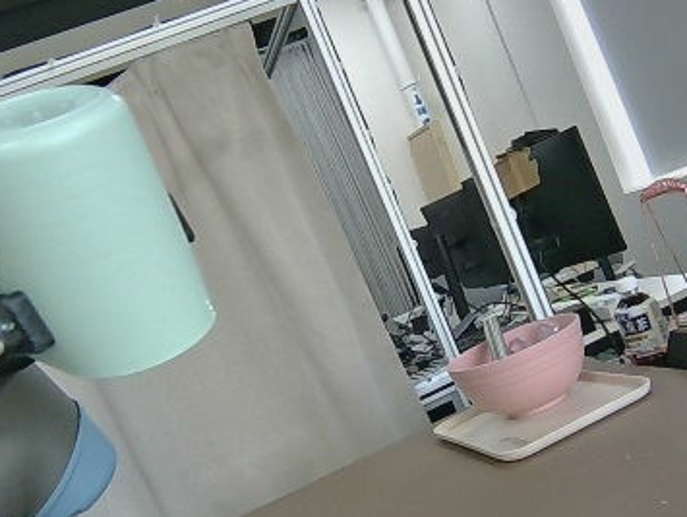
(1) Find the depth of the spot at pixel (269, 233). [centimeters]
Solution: It's roughly 196.0 centimeters from the lens.
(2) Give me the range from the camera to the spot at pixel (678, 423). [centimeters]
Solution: Roughly 91.5 centimeters.
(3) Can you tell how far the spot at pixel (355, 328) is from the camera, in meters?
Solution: Around 1.969 meters.
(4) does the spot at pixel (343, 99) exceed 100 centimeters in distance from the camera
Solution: Yep.
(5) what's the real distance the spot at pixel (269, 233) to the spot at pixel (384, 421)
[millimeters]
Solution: About 481 millimeters.
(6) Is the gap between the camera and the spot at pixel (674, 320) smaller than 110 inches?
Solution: Yep.
